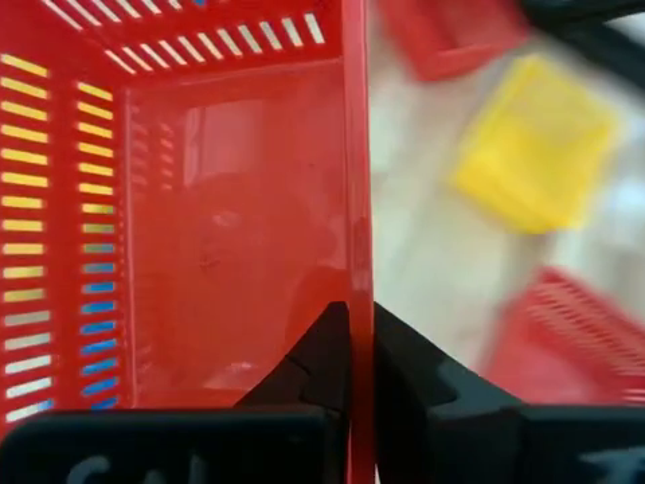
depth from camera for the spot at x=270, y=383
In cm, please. 6.5 centimetres
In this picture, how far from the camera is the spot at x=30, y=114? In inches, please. 5.4 inches
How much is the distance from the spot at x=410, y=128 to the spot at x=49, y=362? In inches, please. 14.8 inches
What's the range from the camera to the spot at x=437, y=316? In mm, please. 361 millimetres
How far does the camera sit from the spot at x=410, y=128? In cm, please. 43.2 centimetres
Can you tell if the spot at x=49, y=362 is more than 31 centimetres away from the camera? No
